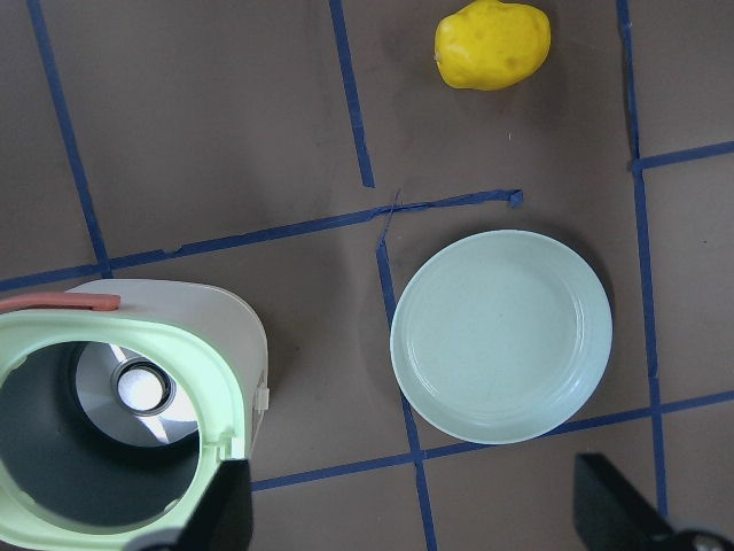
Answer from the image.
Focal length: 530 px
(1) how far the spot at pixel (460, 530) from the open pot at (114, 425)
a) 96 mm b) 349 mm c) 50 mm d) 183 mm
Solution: b) 349 mm
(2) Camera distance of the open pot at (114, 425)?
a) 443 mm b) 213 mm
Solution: a) 443 mm
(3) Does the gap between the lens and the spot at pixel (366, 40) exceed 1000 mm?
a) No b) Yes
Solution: a) No
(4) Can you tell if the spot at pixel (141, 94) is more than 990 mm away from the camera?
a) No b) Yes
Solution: a) No
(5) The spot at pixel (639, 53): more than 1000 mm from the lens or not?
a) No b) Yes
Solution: a) No
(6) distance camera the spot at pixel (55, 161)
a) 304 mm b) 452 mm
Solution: b) 452 mm
